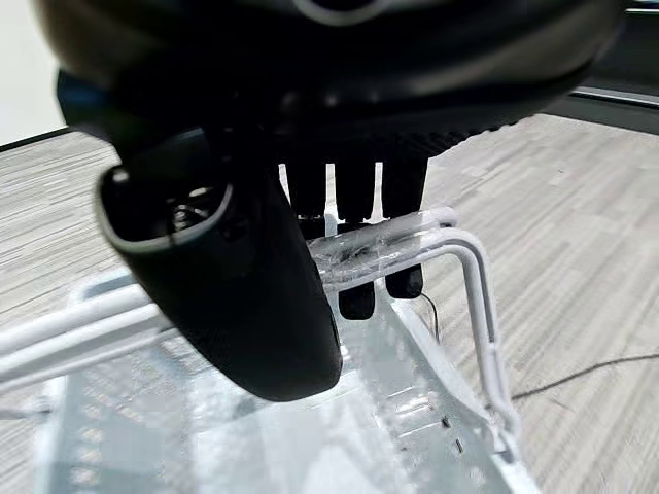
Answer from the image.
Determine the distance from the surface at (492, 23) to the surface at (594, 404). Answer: Approximately 0.887 m.
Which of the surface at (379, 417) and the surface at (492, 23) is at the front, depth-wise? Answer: Looks like the surface at (492, 23).
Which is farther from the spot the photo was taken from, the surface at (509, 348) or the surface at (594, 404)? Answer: the surface at (509, 348)
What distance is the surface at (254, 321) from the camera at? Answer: The surface at (254, 321) sits about 0.067 m away.
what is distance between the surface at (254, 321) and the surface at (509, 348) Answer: Estimated: 0.883 m.
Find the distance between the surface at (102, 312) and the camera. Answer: Estimated at 0.109 m.
